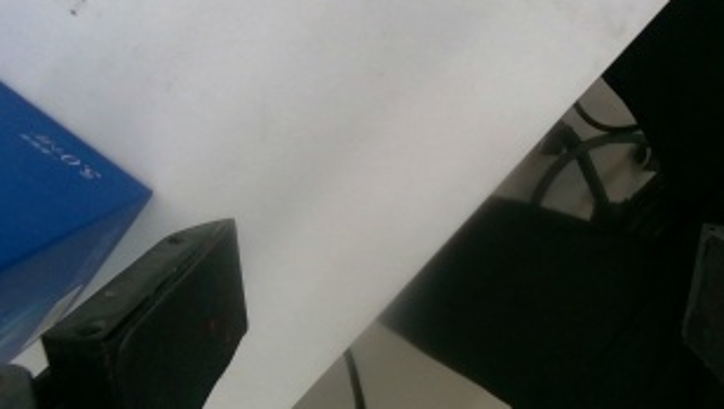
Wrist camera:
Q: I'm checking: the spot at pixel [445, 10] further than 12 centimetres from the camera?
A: yes
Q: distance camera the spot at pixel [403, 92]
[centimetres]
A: 25.4 centimetres
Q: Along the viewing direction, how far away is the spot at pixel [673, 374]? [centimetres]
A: 36.3 centimetres
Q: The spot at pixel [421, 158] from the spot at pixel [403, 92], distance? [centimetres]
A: 3.4 centimetres
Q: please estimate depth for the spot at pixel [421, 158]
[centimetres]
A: 26.2 centimetres
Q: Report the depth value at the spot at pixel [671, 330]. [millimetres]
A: 374 millimetres
